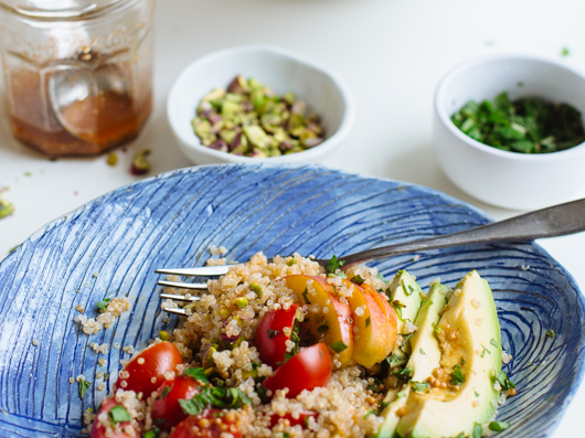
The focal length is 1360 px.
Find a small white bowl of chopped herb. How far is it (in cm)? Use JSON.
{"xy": [259, 107], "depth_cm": 60.1}
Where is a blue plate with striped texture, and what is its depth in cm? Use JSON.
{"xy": [181, 234], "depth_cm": 53.5}
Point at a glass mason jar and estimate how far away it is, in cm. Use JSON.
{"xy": [77, 32], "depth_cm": 57.9}
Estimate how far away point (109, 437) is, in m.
0.455
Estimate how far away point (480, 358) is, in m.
0.477
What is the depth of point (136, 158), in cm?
60.6
